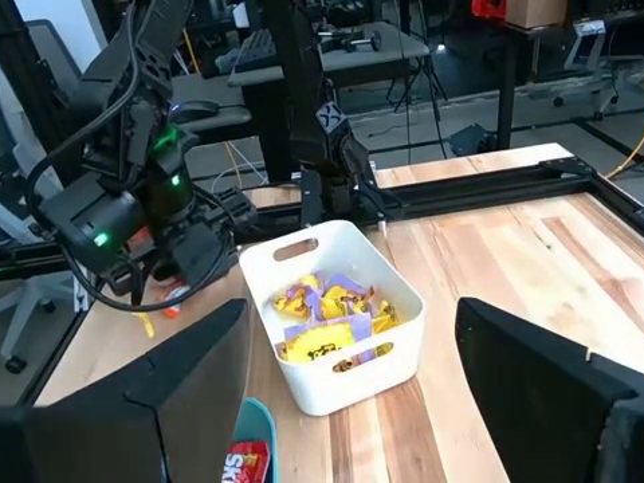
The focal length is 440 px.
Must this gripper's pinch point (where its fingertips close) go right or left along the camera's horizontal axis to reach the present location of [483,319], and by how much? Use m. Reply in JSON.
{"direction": "right", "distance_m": 0.024}

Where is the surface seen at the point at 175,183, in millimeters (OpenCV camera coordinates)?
(-138, -55, 407)

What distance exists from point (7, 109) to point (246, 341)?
212.1 cm

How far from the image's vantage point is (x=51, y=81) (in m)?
0.533

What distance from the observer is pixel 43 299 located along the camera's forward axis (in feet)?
6.619

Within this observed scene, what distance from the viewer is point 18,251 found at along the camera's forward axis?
0.708 meters

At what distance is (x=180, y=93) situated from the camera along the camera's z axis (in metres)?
1.284

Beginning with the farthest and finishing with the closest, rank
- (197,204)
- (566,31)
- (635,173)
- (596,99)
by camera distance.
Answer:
(596,99)
(635,173)
(566,31)
(197,204)

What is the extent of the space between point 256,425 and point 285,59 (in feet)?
1.327

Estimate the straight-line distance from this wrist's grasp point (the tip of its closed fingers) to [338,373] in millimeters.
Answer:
273

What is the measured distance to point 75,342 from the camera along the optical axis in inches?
20.85

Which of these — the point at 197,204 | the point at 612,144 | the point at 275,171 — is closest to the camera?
the point at 197,204

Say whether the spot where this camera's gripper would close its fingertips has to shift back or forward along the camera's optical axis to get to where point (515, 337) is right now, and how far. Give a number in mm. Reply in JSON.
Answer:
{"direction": "back", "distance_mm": 28}

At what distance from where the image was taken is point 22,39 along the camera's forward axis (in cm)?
50.0

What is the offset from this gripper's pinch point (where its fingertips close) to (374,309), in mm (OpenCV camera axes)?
(45, 52, 345)

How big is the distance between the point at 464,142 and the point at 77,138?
2.689 metres

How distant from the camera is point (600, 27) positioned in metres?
1.985

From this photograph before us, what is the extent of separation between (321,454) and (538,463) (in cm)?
32.8

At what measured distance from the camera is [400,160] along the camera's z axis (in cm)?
280.4

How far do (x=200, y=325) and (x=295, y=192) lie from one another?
70.3 cm

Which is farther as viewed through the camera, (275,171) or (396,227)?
(275,171)

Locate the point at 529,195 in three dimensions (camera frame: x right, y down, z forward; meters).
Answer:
(0.310, -0.069, 0.651)

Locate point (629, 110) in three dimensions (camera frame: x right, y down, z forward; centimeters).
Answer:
(210.4, -89.5, 296.4)

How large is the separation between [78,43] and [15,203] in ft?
6.423

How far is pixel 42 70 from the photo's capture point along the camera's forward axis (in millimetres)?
521

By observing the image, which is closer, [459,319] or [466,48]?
[459,319]

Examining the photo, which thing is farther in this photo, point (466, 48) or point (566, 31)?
point (466, 48)
